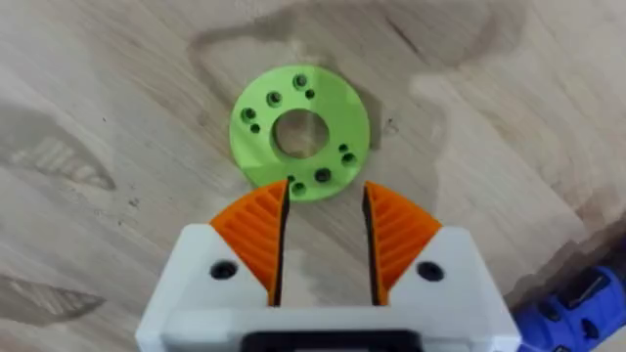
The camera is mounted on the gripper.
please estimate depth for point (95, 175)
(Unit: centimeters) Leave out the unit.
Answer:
25.2
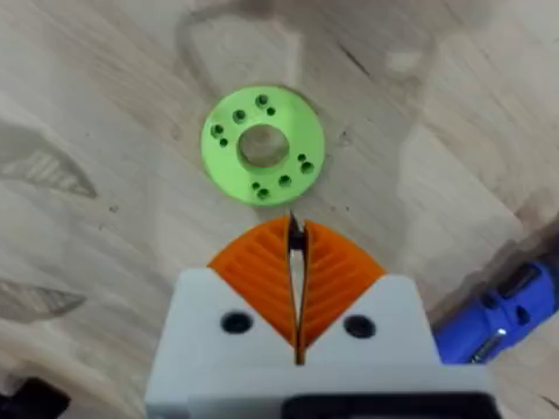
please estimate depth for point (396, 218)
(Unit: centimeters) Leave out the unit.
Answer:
34.7
